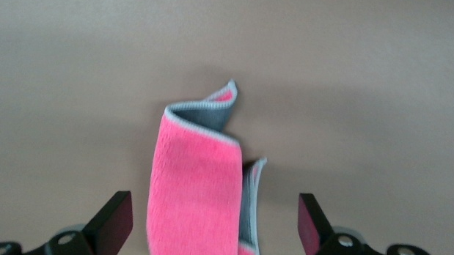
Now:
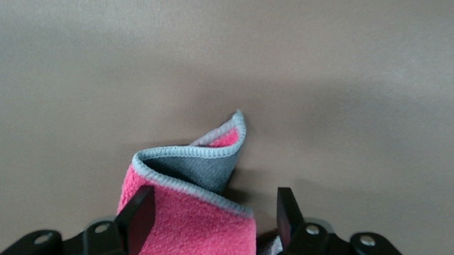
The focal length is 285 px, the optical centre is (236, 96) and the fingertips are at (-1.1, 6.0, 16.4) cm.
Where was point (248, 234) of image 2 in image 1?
[236, 156]
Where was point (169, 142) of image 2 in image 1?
[187, 99]
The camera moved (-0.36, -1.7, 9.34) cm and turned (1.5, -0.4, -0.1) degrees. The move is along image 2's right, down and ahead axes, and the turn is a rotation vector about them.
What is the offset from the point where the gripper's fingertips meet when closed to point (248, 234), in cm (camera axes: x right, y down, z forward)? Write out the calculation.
In image 1: (236, 156)
Lens distortion: small
Corrected for the turn = (236, 156) rotated by (-1.5, 0.4, 0.1) degrees = (238, 164)
Disparity in y = 164 - 234 = -70 px
Pixels from centre = 164 - 96 = 68 px
Depth = (focal length * move down - pixels from centre * move ahead) / disparity = (285 * (-1.7) - 68 * 9.34) / (-70) = (-484.5 - 635.12) / (-70) = -1119.62 / (-70) = 16.0 cm
Right of the camera = (x - centre x) * depth / focal length = (248 - 236) * 16.0 / 285 = 0.7 cm
Down from the camera = (y - centre y) * depth / focal length = (234 - 96) * 16.0 / 285 = 7.7 cm
Offset = (right, down, depth) - fingertips = (0.7, 7.7, 16.0) - (-1.1, 6.0, 16.4) = (1.8, 1.7, -0.4) cm
Between the fingers? no
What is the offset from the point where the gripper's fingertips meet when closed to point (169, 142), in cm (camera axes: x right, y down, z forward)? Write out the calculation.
In image 1: (187, 99)
Lens distortion: small
Corrected for the turn = (187, 99) rotated by (-1.5, 0.4, 0.1) degrees = (189, 106)
Disparity in y = 106 - 142 = -36 px
Pixels from centre = 106 - 96 = 10 px
Depth = (focal length * move down - pixels from centre * move ahead) / disparity = (285 * (-1.7) - 10 * 9.34) / (-36) = (-484.5 - 93.4) / (-36) = -577.9 / (-36) = 16.1 cm
Right of the camera = (x - centre x) * depth / focal length = (169 - 236) * 16.1 / 285 = -3.8 cm
Down from the camera = (y - centre y) * depth / focal length = (142 - 96) * 16.1 / 285 = 2.6 cm
Offset = (right, down, depth) - fingertips = (-3.8, 2.6, 16.1) - (-1.1, 6.0, 16.4) = (-2.7, -3.4, -0.3) cm
Between the fingers? no
